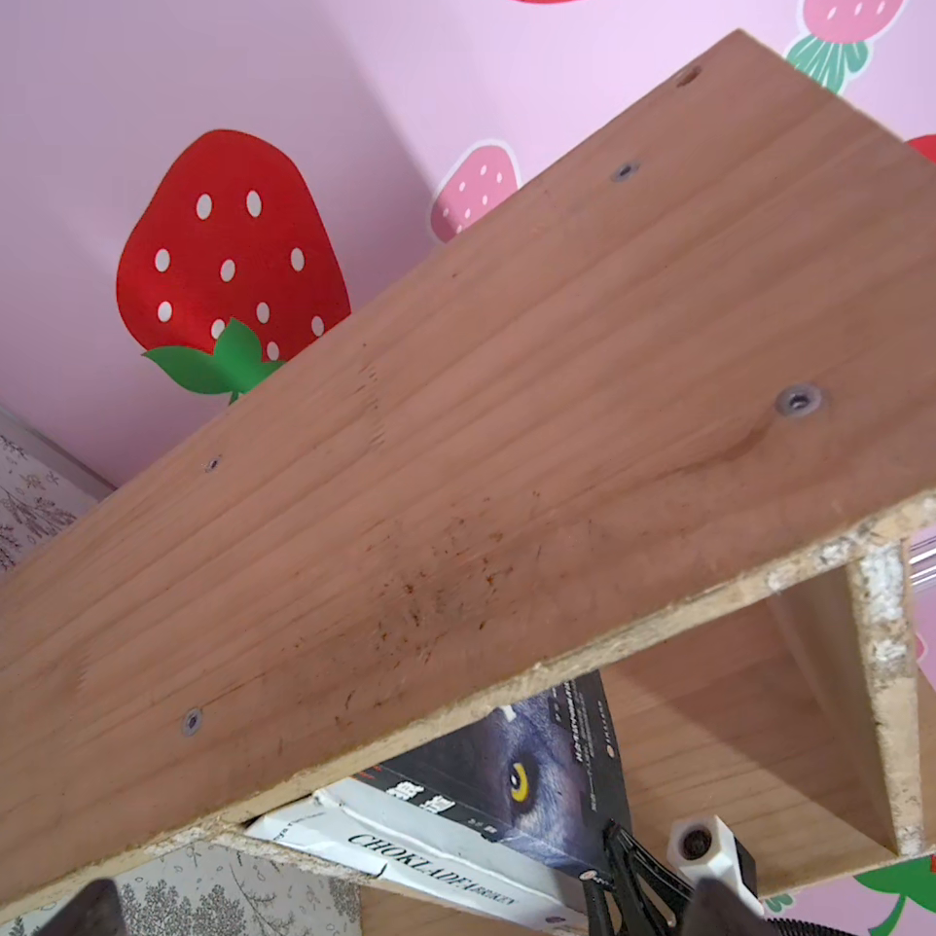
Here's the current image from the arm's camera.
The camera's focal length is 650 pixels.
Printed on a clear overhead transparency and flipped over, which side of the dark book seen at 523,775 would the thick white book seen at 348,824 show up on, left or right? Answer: right
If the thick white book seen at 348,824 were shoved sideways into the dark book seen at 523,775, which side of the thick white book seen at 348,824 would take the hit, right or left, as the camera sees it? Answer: right
